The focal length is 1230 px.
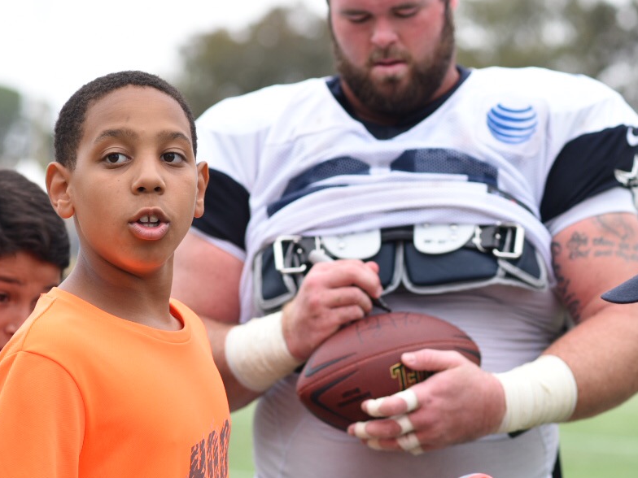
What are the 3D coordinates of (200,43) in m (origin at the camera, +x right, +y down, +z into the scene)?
(-4.67, -7.74, 48.92)

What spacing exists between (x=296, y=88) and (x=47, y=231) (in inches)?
29.0

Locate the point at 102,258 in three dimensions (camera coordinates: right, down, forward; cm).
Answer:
(-34, 3, 198)

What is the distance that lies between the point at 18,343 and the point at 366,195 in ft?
3.53

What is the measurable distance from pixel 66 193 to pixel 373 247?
2.80 feet

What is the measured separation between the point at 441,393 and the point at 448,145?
640 mm

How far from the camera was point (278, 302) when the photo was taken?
2828 millimetres

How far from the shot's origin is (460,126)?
2.81 m

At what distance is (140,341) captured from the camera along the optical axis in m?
1.97

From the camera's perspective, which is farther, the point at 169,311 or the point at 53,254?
the point at 53,254

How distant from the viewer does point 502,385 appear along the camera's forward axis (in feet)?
8.19

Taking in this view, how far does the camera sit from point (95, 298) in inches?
78.3

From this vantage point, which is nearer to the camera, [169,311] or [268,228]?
[169,311]

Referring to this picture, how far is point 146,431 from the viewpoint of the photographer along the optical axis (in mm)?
1901

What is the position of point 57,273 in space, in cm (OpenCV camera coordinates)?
(-56, 7, 269)

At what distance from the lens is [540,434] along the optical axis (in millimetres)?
2864

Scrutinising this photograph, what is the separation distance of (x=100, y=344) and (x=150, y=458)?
0.19 metres

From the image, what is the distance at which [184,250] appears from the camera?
2.99 meters

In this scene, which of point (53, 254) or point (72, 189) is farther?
point (53, 254)

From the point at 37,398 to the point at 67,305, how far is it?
0.19 m

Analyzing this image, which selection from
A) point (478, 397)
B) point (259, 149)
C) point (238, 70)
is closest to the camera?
point (478, 397)

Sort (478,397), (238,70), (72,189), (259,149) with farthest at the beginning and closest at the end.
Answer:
(238,70) → (259,149) → (478,397) → (72,189)

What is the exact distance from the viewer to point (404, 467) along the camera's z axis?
272 centimetres
